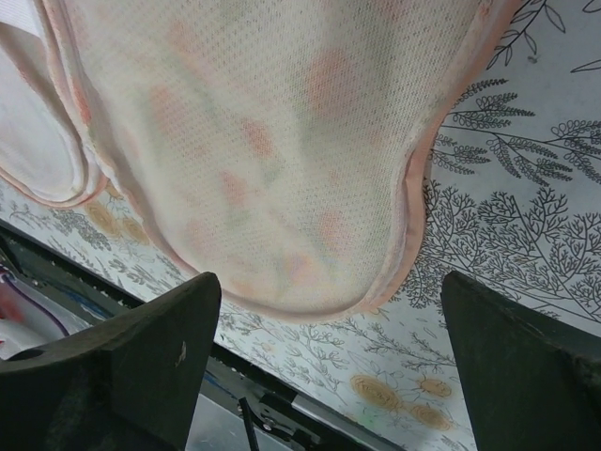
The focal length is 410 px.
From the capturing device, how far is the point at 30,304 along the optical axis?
732 mm

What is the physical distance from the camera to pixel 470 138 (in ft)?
0.457

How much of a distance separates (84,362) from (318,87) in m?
0.123

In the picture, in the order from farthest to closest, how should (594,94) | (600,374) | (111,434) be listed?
(594,94)
(111,434)
(600,374)

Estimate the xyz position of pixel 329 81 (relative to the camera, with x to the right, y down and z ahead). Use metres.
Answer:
(0.011, -0.055, 0.154)

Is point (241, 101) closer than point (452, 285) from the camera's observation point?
No

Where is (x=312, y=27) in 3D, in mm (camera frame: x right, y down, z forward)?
(4, -71, 147)

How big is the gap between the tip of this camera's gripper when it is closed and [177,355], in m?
0.059

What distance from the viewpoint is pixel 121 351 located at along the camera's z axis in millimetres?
84

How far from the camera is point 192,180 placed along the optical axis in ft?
0.800

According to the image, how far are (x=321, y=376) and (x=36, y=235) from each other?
36.6 cm

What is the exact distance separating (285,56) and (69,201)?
223mm

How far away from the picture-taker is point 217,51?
0.578ft

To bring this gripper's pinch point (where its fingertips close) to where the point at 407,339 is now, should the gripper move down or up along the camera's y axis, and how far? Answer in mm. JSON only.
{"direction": "down", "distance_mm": 46}

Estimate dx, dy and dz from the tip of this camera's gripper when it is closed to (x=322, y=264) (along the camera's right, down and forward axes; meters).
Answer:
(0.001, 0.002, 0.078)

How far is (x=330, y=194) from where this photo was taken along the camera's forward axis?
0.192 meters

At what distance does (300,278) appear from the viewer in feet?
0.810

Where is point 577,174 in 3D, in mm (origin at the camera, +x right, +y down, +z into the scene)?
(91, -17, 126)

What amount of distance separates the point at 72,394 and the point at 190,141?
0.172 m

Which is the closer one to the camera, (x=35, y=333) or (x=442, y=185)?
(x=442, y=185)

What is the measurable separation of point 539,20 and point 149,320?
130mm

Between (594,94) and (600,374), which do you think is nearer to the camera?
(600,374)

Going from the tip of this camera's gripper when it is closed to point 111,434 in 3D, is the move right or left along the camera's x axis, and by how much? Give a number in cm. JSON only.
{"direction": "left", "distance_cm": 4.8}

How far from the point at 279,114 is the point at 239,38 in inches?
1.32

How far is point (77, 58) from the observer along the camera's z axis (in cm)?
20.8

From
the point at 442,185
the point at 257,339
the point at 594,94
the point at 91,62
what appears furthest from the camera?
the point at 257,339

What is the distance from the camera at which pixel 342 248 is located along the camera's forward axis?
210mm
